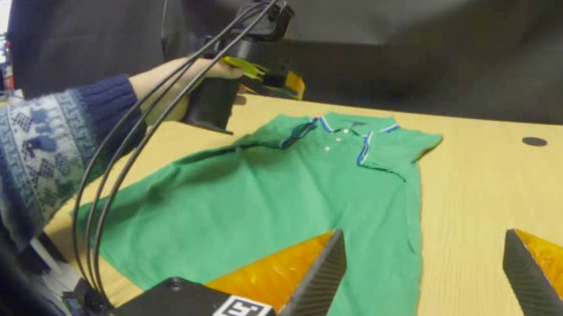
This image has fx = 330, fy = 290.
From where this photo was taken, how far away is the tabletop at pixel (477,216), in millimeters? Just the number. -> 328
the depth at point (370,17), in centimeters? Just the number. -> 72.5
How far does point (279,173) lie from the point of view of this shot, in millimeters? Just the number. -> 494
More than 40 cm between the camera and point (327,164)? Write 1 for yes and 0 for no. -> 1
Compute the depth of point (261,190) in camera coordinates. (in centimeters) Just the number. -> 45.2
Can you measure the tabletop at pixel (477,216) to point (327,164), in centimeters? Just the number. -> 24.8
